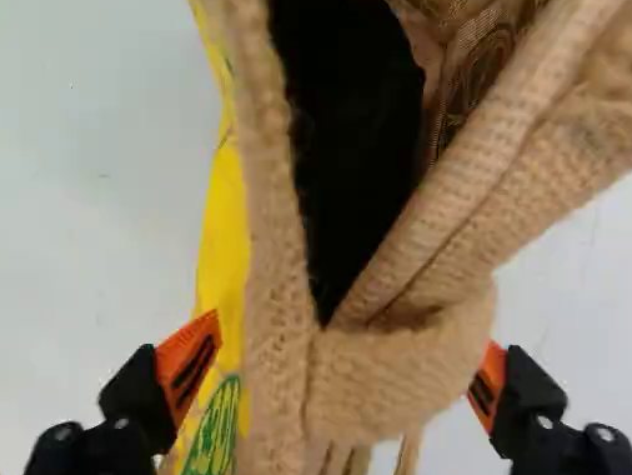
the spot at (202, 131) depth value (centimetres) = 31.9
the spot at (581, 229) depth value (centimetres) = 29.4
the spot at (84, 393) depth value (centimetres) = 38.5
